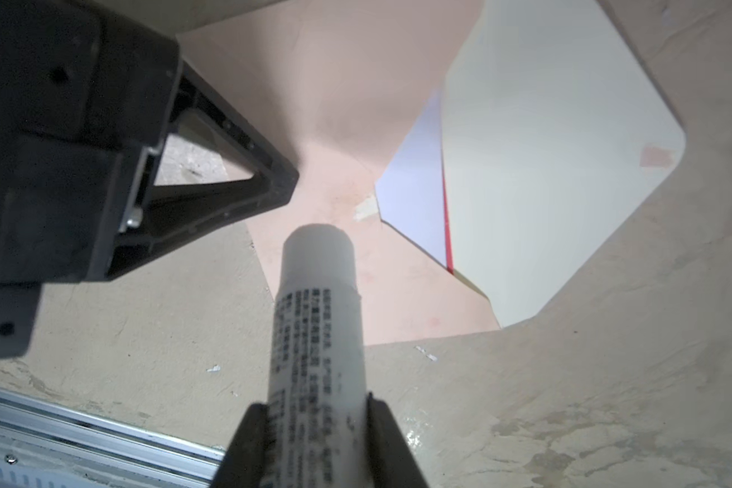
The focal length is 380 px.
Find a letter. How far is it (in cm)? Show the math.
Pixel: (416, 185)
Edges: (375, 185), (443, 181)
Size in the image = sqrt((443 - 375)**2 + (185 - 181)**2) = 68 px
Physical size ~ 2.8 cm
Depth = focal length * physical size / size in the image = 380 * 2.8 / 68 = 15.6 cm
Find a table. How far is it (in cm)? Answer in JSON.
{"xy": [599, 435], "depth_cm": 22.6}
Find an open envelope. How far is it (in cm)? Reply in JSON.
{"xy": [355, 75], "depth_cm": 14.1}
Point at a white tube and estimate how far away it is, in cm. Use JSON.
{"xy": [317, 325], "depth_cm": 8.9}
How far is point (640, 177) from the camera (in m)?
0.150
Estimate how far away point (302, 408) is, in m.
0.077
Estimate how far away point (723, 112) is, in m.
0.136
